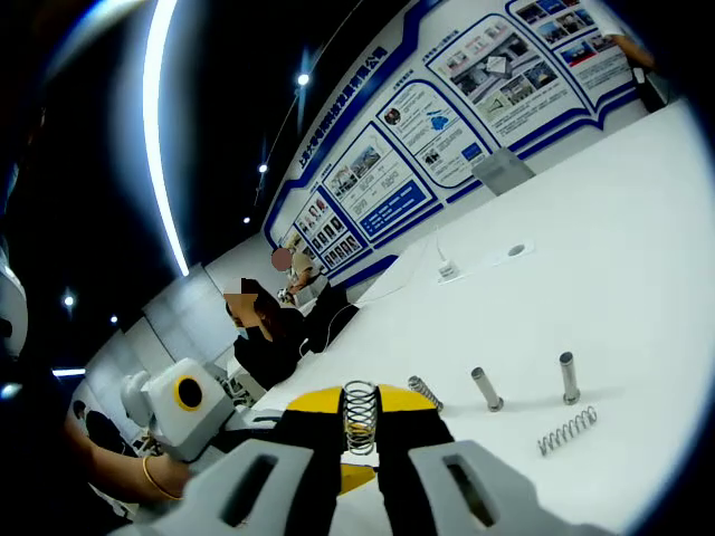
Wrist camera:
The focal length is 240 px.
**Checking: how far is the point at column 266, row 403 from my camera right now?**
Looks like 59.1 cm.

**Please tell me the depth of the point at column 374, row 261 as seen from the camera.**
Its depth is about 332.0 cm.

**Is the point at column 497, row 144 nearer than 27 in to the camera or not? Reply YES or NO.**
NO

